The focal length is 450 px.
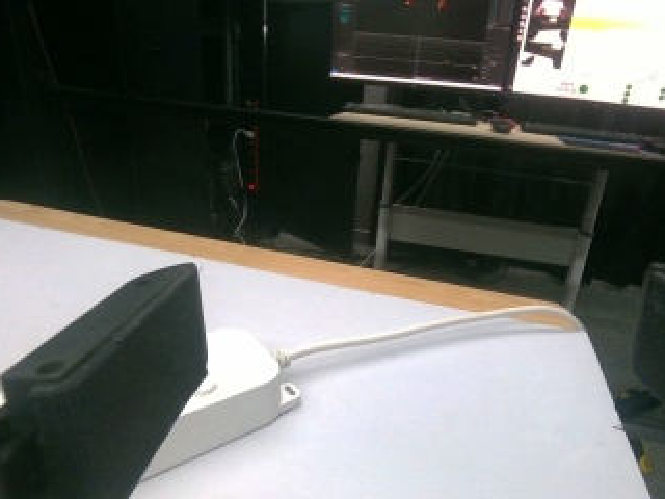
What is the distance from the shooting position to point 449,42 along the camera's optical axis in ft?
4.907

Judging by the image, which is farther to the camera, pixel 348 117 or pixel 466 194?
pixel 466 194

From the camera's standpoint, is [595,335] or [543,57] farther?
[595,335]

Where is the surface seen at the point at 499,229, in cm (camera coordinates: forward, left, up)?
(166.2, -63.3, 7.5)

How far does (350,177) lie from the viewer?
201.5cm

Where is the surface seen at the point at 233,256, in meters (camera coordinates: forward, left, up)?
(0.529, 0.112, -0.008)

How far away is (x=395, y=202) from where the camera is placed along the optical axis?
2069 millimetres

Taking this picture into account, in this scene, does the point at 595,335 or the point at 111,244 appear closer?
the point at 111,244

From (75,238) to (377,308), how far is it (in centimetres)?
34.6

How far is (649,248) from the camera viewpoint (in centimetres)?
180.2

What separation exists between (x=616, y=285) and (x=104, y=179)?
2053 millimetres

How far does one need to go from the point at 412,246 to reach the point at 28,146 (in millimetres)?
1410

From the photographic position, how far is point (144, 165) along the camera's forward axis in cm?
159.7

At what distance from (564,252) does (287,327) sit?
5.037 ft

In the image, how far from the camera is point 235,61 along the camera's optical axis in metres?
1.981

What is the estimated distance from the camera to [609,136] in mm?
1233

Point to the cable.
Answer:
(414, 331)

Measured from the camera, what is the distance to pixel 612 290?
193.8 centimetres
